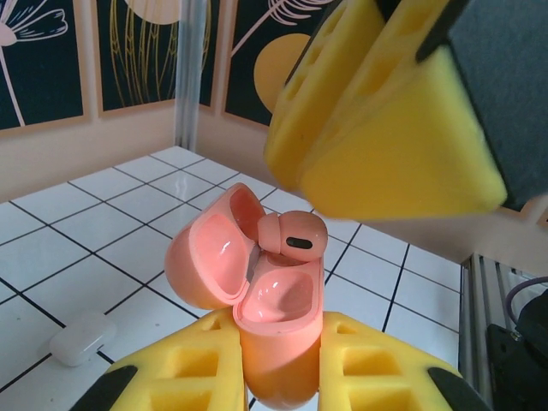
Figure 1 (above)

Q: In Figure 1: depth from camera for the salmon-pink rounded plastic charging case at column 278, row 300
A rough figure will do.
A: The camera is 89 millimetres from the salmon-pink rounded plastic charging case at column 278, row 300.
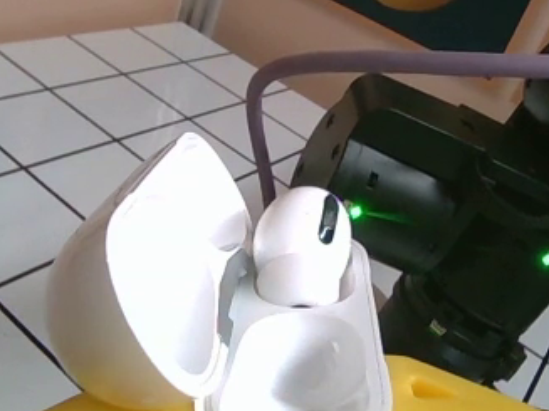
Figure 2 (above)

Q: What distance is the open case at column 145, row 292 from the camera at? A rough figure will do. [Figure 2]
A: It's roughly 69 millimetres from the lens.
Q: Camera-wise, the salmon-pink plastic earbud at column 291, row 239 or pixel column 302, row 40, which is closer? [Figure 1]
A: the salmon-pink plastic earbud at column 291, row 239
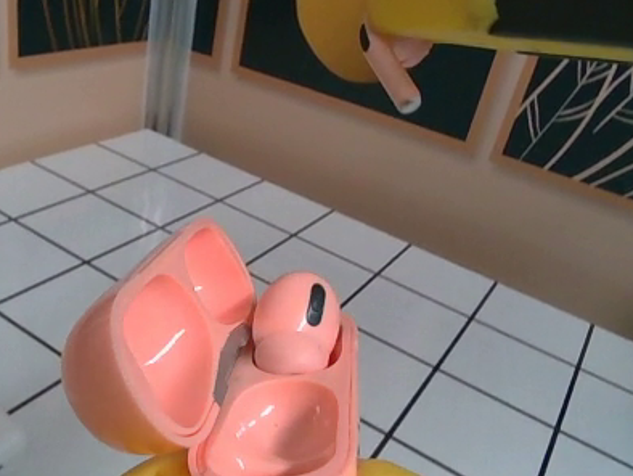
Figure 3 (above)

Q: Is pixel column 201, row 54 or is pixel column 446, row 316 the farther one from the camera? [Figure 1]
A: It would be pixel column 201, row 54.
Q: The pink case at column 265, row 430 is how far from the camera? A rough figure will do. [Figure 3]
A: Roughly 88 millimetres.
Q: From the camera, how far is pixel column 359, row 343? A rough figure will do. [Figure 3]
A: Around 537 millimetres.
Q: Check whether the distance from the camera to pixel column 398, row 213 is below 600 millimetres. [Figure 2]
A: yes
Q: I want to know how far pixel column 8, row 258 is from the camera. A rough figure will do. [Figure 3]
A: I'd estimate 531 millimetres.
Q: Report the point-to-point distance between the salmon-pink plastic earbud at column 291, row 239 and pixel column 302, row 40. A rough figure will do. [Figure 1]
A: Straight line: 684 millimetres.
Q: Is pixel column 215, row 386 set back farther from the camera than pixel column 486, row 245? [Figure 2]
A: no
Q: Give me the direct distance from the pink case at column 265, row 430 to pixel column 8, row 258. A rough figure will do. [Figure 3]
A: That's roughly 514 millimetres.
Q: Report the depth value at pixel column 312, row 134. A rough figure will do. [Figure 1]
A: That's 104 millimetres.
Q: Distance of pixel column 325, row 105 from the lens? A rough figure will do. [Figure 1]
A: The camera is 103 millimetres from pixel column 325, row 105.
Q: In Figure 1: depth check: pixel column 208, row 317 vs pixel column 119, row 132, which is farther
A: Pixel column 119, row 132 is further away.
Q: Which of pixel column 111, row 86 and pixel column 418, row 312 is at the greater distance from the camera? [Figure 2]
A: pixel column 111, row 86
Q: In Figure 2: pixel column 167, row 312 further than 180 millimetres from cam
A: no
